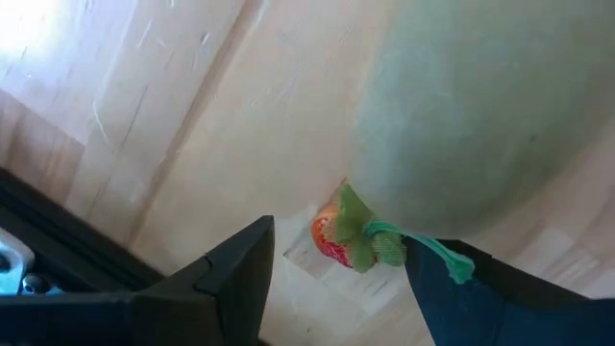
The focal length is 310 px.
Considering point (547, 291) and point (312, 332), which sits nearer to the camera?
point (547, 291)

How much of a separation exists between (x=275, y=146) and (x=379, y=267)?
0.183 feet

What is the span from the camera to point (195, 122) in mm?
103

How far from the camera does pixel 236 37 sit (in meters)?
0.091

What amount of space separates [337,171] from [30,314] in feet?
0.257

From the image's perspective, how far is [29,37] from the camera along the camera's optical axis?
0.104 metres

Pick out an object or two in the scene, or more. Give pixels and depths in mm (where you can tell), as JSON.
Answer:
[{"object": "green calyx", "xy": [338, 235], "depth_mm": 100}, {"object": "brownish-green oval fruit", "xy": [480, 114]}]

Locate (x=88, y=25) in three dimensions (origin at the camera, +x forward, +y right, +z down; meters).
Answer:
(0.098, -0.071, -0.048)

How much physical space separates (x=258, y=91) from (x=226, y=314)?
0.063 meters

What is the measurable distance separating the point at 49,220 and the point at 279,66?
0.344 ft

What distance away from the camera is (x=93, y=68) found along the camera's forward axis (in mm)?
103

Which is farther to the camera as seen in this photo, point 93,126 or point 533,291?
point 93,126

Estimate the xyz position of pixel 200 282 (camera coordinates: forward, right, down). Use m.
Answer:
(0.063, -0.022, 0.021)

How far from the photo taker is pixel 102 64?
102mm

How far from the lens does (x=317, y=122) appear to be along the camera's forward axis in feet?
0.313

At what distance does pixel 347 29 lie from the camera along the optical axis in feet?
0.278

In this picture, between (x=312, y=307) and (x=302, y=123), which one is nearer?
(x=302, y=123)

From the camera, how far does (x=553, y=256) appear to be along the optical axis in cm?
9.7
